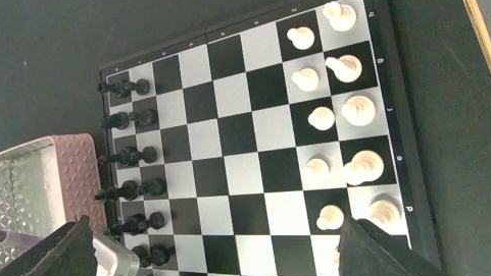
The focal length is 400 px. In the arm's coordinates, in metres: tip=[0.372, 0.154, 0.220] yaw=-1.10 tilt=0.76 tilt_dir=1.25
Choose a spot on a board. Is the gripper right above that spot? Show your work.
Board: pixel (251, 274)
Going straight down, the gripper lands at: (380, 169)
Offset right in the image: about -0.099 m
Offset up in the image: about -0.088 m
Image right, in the arm's axes = (cos(yaw), sin(yaw)) = (cos(-1.10), sin(-1.10)) = (0.454, -0.891)
Image up, in the arm's axes = (-sin(yaw), cos(yaw)) = (0.891, 0.454)
Move = offset right * image right + offset up * image up = -0.099 * (0.454, -0.891) + (-0.088) * (0.891, 0.454) = (-0.123, 0.048) m
Target = tip + move = (0.372, 0.154) + (-0.123, 0.048) = (0.249, 0.202) m
Distance to move = sqrt((-0.123)^2 + 0.048^2) = 0.132 m
Lined up (within 0.02 m)? 0.132 >= 0.02, so no
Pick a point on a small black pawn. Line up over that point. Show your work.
Small black pawn: pixel (144, 117)
Going straight down, the gripper lands at: (380, 169)
Offset right in the image: about -0.206 m
Offset up in the image: about 0.036 m
Image right, in the arm's axes = (cos(yaw), sin(yaw)) = (cos(-1.10), sin(-1.10)) = (0.454, -0.891)
Image up, in the arm's axes = (-sin(yaw), cos(yaw)) = (0.891, 0.454)
Move = offset right * image right + offset up * image up = -0.206 * (0.454, -0.891) + 0.036 * (0.891, 0.454) = (-0.061, 0.200) m
Target = tip + move = (0.372, 0.154) + (-0.061, 0.200) = (0.311, 0.354) m
Distance to move = sqrt((-0.061)^2 + 0.200^2) = 0.209 m
Already lined up (within 0.02 m)? 0.209 >= 0.02, so no
